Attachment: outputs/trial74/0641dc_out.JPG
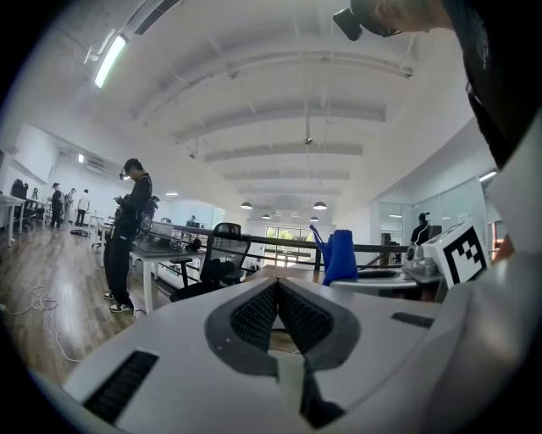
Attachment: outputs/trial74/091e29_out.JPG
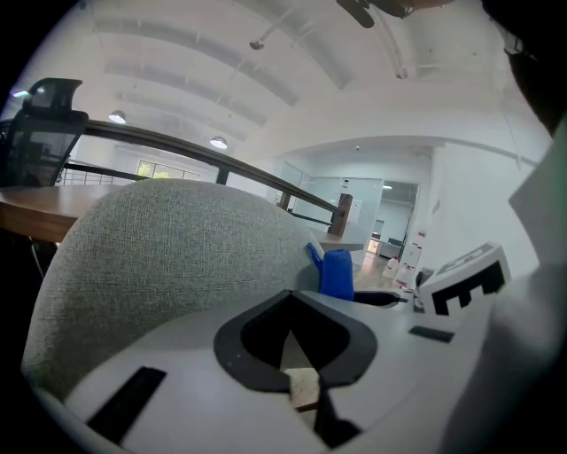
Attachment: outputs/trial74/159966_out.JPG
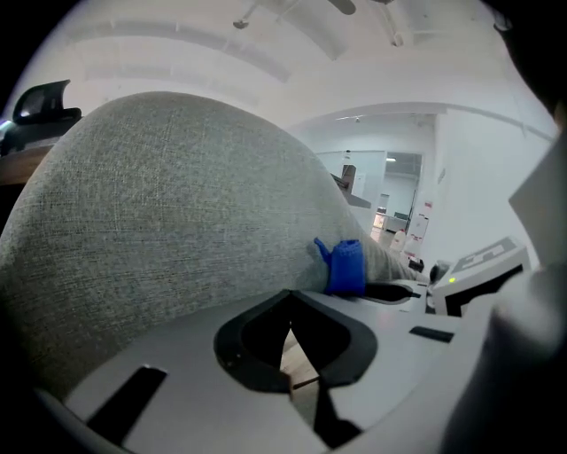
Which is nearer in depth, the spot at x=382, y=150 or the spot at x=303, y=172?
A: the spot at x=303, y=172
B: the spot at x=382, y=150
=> A: the spot at x=303, y=172
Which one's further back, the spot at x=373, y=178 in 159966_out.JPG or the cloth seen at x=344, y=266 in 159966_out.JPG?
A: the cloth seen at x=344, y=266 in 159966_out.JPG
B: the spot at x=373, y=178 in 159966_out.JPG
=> B: the spot at x=373, y=178 in 159966_out.JPG
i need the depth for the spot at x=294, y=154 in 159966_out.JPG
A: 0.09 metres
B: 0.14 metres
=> B: 0.14 metres
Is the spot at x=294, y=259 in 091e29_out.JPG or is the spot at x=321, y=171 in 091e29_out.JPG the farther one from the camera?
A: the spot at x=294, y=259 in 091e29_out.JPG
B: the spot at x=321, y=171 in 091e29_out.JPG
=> B: the spot at x=321, y=171 in 091e29_out.JPG
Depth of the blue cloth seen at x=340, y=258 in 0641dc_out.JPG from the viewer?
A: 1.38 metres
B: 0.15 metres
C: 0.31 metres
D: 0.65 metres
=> B: 0.15 metres
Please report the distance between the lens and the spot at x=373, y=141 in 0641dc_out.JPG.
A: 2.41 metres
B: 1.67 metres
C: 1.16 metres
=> A: 2.41 metres
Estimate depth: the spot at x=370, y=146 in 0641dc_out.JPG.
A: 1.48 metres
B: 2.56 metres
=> B: 2.56 metres
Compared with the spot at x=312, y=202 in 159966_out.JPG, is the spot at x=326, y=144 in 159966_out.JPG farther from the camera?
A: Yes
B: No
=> A: Yes
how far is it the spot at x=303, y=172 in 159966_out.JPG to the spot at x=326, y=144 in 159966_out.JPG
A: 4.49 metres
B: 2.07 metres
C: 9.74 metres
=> A: 4.49 metres
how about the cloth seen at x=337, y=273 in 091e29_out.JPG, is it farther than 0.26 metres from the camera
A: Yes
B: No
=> B: No
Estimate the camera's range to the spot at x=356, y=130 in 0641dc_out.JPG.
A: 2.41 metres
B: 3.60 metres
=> A: 2.41 metres
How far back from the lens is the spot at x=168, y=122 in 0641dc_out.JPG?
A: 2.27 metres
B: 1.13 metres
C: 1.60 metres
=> A: 2.27 metres
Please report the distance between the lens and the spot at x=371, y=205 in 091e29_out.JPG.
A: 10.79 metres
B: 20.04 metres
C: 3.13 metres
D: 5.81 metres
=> C: 3.13 metres
